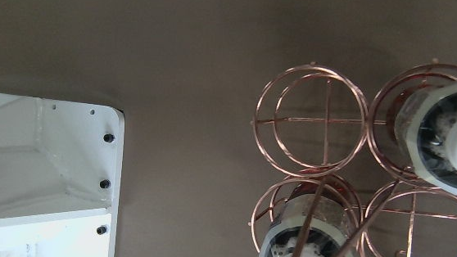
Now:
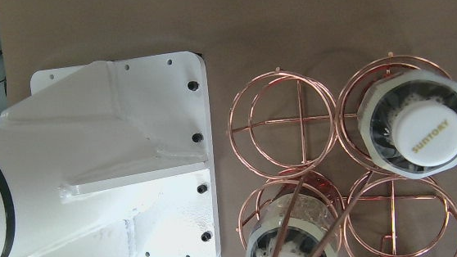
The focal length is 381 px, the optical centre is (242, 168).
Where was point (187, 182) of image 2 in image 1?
[89, 222]
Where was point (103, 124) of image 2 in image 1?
[17, 158]
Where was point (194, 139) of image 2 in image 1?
[101, 185]
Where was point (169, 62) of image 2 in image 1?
[92, 112]
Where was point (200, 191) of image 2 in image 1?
[99, 232]
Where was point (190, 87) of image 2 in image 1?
[105, 139]
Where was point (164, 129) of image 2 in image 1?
[77, 170]
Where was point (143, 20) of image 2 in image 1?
[77, 68]
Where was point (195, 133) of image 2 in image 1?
[103, 179]
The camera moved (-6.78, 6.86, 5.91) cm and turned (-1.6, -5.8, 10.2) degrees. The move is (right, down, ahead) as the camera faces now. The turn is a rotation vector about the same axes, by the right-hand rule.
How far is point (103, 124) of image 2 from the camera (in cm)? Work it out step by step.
In image 1: (17, 158)
Lens distortion: small
With the camera's turn undone = (17, 158) rotated by (1.6, 5.8, -10.2) degrees = (67, 183)
Parallax in y = 183 - 124 = 59 px
Pixels from centre = 183 - 168 = 15 px
Depth = (focal length * move down - pixels from centre * move ahead) / parallax = (381 * 6.86 - 15 * 5.91) / 59 = (2613.66 - 88.65) / 59 = 2525.01 / 59 = 42.8 cm
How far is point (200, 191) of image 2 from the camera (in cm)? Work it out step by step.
In image 1: (99, 232)
Lens distortion: small
With the camera's turn undone = (99, 232) rotated by (1.6, 5.8, -10.2) degrees = (154, 239)
Parallax in y = 239 - 191 = 48 px
Pixels from centre = 239 - 168 = 71 px
Depth = (focal length * move down - pixels from centre * move ahead) / parallax = (381 * 6.86 - 71 * 5.91) / 48 = (2613.66 - 419.61) / 48 = 2194.05 / 48 = 45.7 cm
